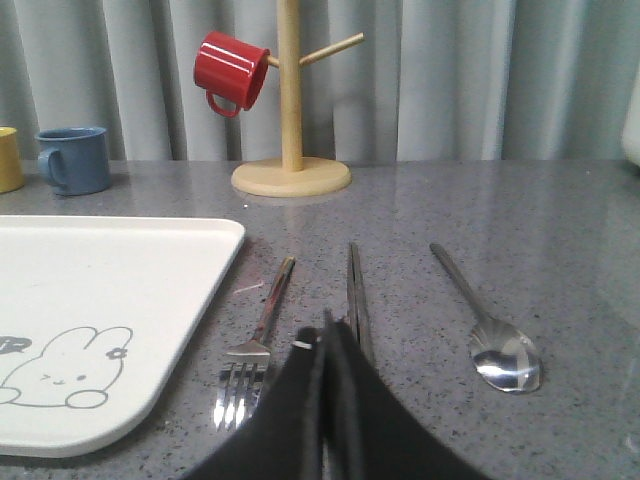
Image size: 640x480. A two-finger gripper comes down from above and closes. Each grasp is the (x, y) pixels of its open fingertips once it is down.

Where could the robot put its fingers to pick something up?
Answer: [[223, 374], [269, 345]]

